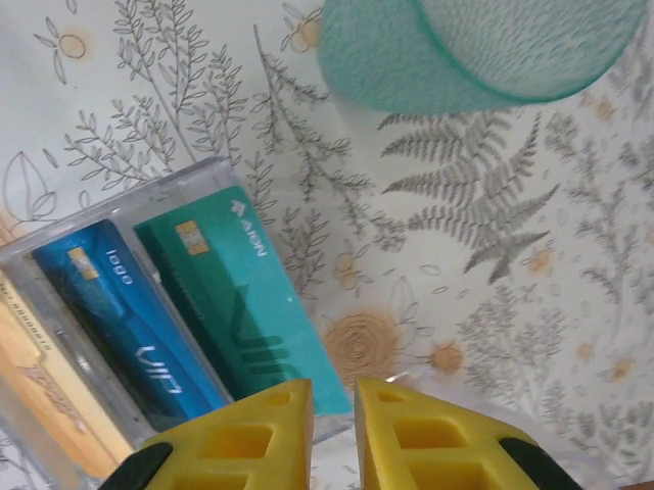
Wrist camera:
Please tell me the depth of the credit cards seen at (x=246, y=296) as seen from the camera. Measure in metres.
About 0.128 m.

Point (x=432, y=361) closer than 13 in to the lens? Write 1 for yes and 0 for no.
1

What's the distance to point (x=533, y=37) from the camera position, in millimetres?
Roughly 133 mm.

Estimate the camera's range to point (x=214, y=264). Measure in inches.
Estimated at 5.0 in.

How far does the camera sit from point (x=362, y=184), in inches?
I'd estimate 7.6 in.

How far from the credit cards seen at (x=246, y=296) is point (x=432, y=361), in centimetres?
approx 13.8 cm

